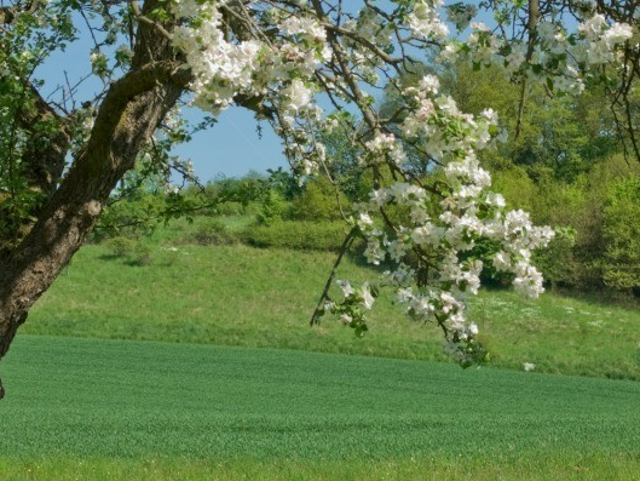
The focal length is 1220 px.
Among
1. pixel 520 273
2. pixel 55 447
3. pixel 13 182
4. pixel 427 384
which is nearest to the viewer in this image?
pixel 520 273

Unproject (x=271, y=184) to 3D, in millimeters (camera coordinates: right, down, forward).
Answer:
(-265, -307, 6750)

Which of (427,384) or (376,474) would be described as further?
(427,384)

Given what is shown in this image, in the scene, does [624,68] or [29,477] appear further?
[29,477]

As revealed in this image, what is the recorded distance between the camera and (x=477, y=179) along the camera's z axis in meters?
4.53

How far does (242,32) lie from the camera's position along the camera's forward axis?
503cm

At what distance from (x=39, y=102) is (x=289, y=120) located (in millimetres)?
1687

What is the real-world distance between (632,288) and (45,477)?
49.0m

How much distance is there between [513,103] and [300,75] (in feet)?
13.8

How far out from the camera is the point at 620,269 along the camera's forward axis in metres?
58.6

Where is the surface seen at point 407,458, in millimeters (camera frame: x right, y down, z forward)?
(1359, 3387, 18980)

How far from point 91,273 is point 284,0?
179 feet

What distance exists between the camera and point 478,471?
17.4 metres

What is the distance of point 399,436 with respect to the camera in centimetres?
2318

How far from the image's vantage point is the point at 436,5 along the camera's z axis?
5.42 m

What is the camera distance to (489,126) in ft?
15.1

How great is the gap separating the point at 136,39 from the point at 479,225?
2536 millimetres

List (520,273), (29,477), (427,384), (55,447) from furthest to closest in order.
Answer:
(427,384)
(55,447)
(29,477)
(520,273)

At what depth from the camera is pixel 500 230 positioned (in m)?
4.52

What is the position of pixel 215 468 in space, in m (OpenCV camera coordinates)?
(-1.48, 3.25, 17.55)

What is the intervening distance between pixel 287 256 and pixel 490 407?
30.7 metres

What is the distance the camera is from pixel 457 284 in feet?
15.7
